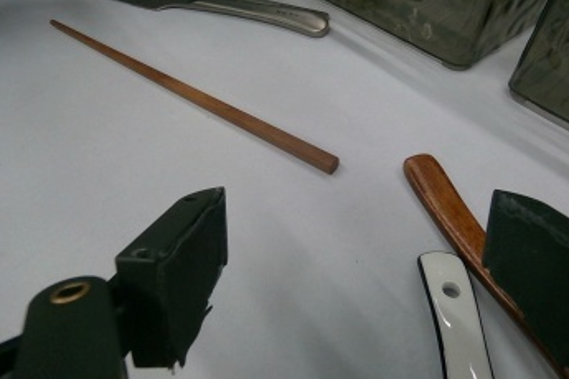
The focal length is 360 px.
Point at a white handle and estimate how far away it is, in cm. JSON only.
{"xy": [457, 312], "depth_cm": 11.6}
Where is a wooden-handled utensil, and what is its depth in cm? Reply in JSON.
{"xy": [446, 201], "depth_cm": 15.0}
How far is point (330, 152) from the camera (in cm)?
17.7
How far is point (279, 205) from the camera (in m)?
0.159
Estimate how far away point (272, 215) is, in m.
0.156
